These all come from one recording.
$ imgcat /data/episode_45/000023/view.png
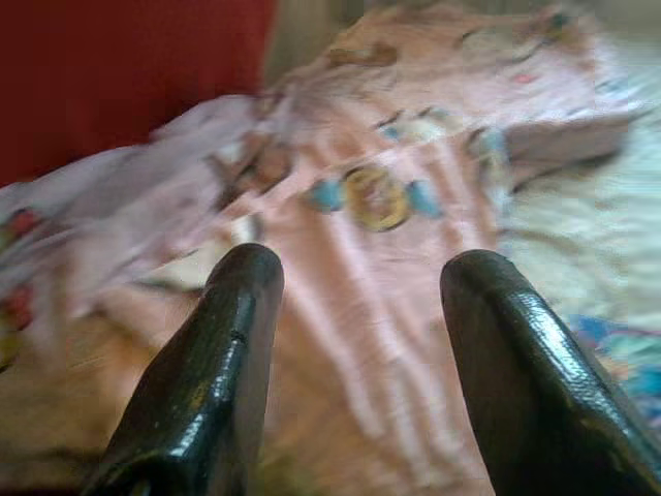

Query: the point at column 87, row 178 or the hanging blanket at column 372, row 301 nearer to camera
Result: In the comparison between the point at column 87, row 178 and the hanging blanket at column 372, row 301, the closer to the camera is the hanging blanket at column 372, row 301.
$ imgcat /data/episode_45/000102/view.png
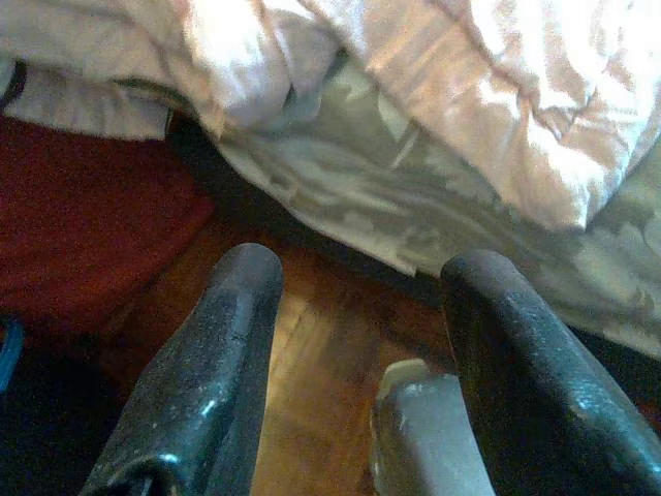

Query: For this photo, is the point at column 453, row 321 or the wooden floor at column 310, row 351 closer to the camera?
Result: Comparing the point at column 453, row 321 with the wooden floor at column 310, row 351, the nearer to the camera is the point at column 453, row 321.
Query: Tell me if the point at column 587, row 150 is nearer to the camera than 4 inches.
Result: no
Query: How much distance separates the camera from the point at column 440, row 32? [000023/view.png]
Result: The camera depth at the point at column 440, row 32 is 41 inches.
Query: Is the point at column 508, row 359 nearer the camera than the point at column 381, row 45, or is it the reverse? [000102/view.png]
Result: Of the two, the point at column 508, row 359 and the point at column 381, row 45, the one nearest the camera is the point at column 508, row 359.
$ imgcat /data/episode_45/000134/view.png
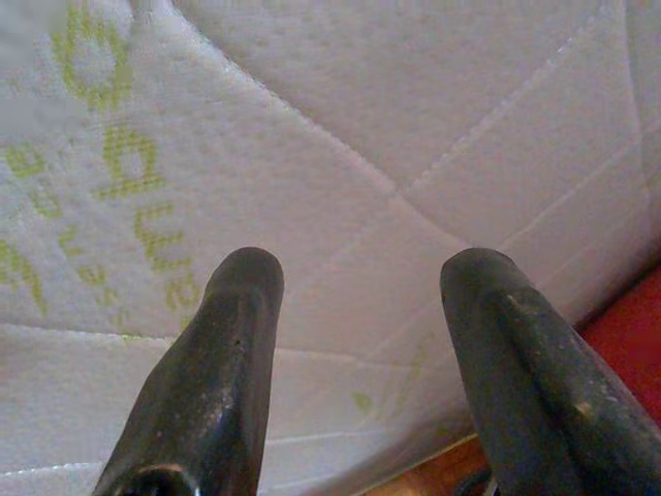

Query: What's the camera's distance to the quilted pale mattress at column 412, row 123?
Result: The quilted pale mattress at column 412, row 123 appears at a camera distance of 6 inches.
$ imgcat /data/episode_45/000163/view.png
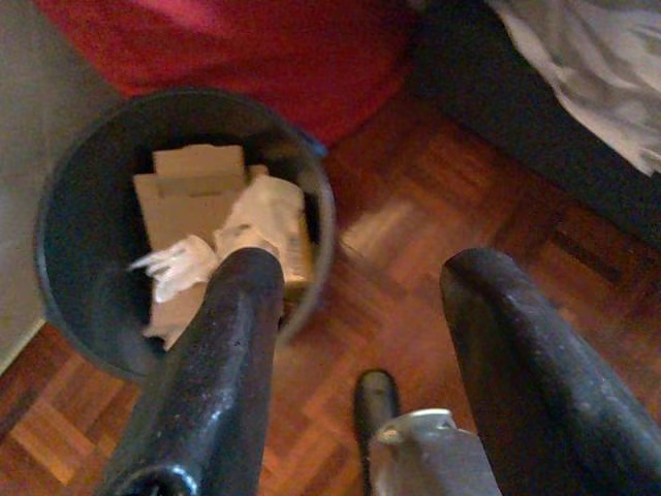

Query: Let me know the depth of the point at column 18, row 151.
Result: The camera sees the point at column 18, row 151 at a depth of 20 inches.
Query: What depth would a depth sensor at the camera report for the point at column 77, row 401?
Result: From where the picture was taken, the point at column 77, row 401 is about 25 inches away.
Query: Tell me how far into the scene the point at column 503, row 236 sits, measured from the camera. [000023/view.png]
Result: The distance between the lens and the point at column 503, row 236 is 19 inches.
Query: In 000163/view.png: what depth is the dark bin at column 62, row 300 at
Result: The dark bin at column 62, row 300 appears at a camera distance of 17 inches.
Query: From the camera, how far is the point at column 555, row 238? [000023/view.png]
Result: The photo places the point at column 555, row 238 at a depth of 19 inches.
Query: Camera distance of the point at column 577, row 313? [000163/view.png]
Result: From the lens, the point at column 577, row 313 is about 25 inches away.
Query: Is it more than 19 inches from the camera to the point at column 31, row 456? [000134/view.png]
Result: no
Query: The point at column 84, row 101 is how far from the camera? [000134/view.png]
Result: The camera's distance to the point at column 84, row 101 comes out to 4 inches.
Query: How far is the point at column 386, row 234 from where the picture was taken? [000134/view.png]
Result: Relative to the camera, the point at column 386, row 234 sits at a depth of 7 inches.
